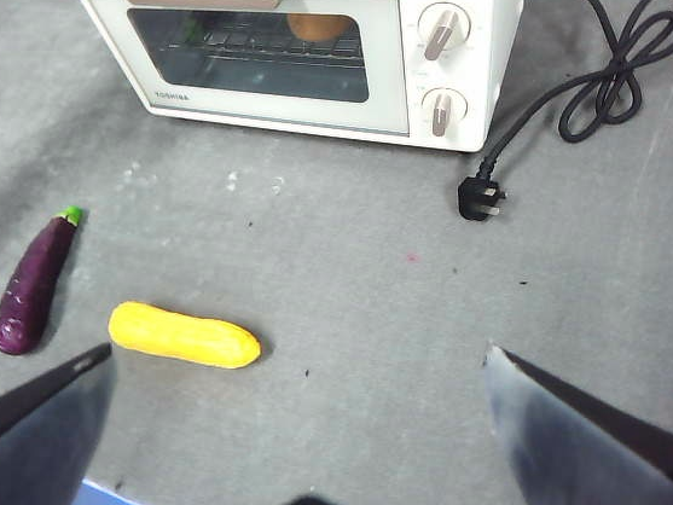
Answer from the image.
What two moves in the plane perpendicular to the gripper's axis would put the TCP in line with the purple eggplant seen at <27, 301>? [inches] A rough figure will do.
9 in left / 6 in down
